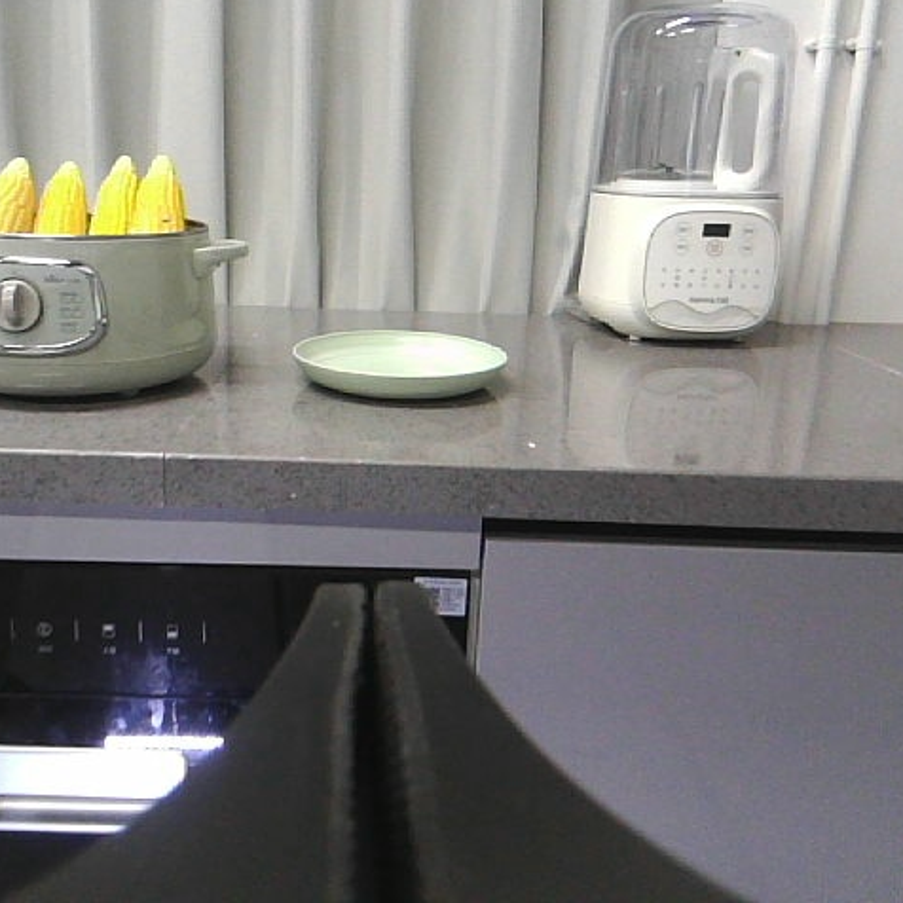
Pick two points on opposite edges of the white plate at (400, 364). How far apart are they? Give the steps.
Real size ≈ 18.1 cm
Edges: (300, 364), (503, 364)
Size in pixels = 503 − 300 = 203 px
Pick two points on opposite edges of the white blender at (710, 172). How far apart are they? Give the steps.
Real size ≈ 22.9 cm
Edges: (596, 165), (780, 177)
Size in pixels = √((780 − 596)² + (177 − 165)²) = 184 px
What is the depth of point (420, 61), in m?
1.175
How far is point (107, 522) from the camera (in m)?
0.693
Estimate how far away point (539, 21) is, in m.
1.164
